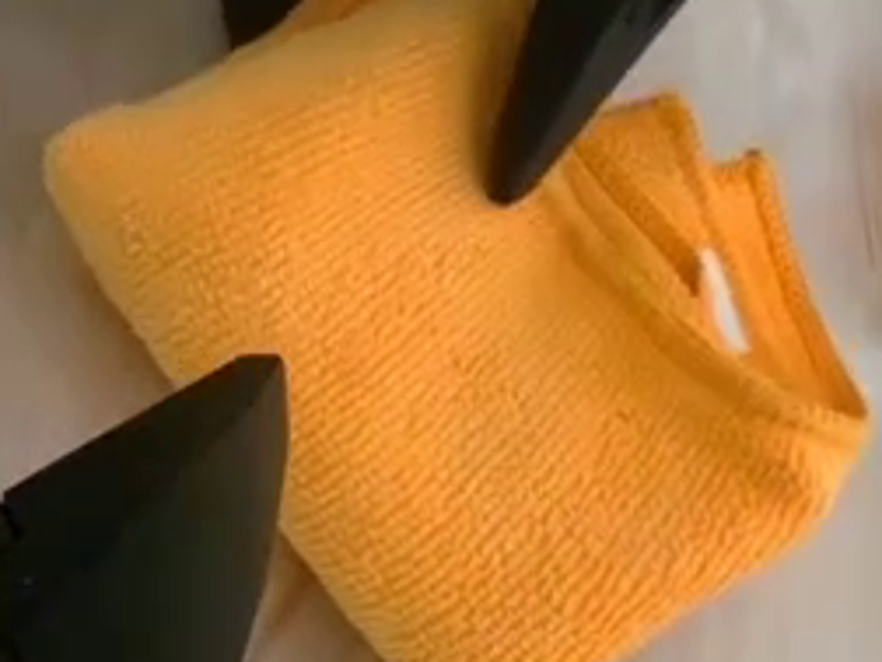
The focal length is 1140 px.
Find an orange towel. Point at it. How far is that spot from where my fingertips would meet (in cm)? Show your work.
Where the fingertips would meet: at (613, 396), depth ~ 10.9 cm
Orange towel: at (565, 464), depth ~ 19.2 cm
Ahead = object depth - fingertip depth = 19.2 - 10.9 = 8.3 cm
Right of the fingertips ~ 0.0 cm
Down from the fingertips ~ 2.5 cm
Total distance = sqrt(ahead**2 + right**2 + down**2) = sqrt(8.3**2 + 0.0**2 + 2.5**2) = 8.7 cm
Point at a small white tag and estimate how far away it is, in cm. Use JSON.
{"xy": [712, 264], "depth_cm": 21.6}
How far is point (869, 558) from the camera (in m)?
0.262
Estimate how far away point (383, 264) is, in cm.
18.7
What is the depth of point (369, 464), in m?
0.177
